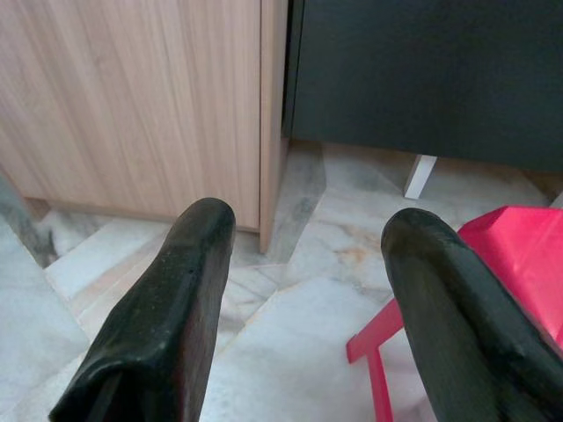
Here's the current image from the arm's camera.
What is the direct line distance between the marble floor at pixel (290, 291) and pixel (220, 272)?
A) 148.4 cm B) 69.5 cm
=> B)
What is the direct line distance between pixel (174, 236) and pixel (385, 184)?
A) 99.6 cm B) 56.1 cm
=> A)
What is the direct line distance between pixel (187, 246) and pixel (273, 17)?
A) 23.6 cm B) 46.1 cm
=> B)
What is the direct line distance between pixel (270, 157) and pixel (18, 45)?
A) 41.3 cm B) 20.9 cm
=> A)
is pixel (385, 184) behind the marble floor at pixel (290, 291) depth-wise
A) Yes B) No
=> A)
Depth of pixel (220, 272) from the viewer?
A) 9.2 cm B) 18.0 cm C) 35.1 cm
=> A)
